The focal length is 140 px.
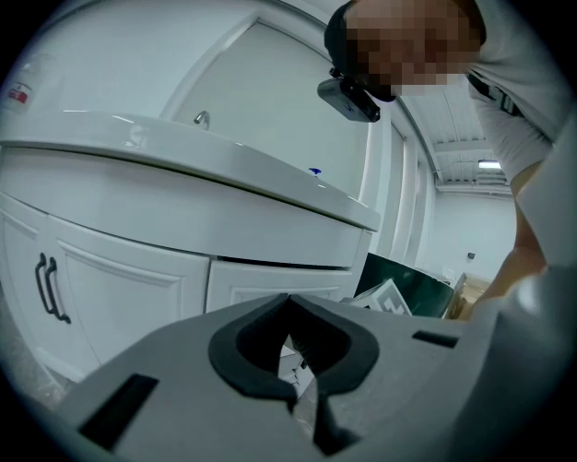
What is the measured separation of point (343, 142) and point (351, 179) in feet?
1.14

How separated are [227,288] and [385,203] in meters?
1.56

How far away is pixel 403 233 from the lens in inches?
64.93

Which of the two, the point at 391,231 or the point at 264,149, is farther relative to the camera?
the point at 391,231

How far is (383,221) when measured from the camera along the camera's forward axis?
1516 mm

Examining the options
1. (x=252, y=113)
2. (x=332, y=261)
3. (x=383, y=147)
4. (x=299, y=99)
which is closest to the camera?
(x=332, y=261)

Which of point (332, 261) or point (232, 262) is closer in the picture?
point (232, 262)

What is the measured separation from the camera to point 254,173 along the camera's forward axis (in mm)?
162

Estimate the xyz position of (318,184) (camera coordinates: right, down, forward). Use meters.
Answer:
(0.047, -0.072, 0.209)

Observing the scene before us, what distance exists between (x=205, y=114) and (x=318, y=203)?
0.54 metres

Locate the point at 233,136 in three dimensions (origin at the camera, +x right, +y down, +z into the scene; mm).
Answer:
(-316, -548, 674)

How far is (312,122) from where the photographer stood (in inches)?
35.31

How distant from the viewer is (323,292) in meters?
0.26

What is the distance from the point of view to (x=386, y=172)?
1.20m

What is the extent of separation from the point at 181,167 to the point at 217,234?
9.2 centimetres

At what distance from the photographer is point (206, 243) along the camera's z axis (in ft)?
0.52

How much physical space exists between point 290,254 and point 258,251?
52mm

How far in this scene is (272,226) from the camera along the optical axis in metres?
0.19

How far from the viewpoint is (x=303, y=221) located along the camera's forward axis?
0.712ft

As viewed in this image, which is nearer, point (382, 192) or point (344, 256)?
point (344, 256)

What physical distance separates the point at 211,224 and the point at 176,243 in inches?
2.00

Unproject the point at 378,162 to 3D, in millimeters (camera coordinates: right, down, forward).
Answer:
(905, -682, 1166)

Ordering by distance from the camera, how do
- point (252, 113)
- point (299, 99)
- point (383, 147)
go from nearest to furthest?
point (252, 113), point (299, 99), point (383, 147)
